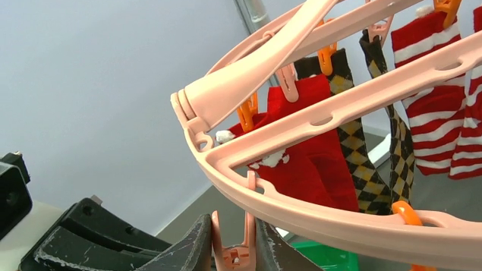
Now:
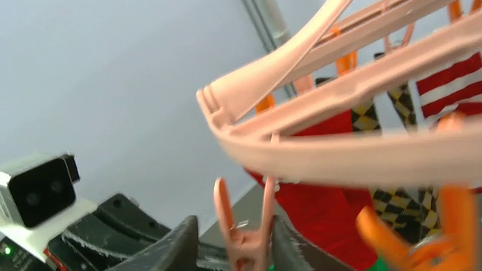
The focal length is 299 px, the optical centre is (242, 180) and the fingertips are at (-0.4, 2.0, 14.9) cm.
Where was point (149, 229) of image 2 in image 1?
[128, 237]
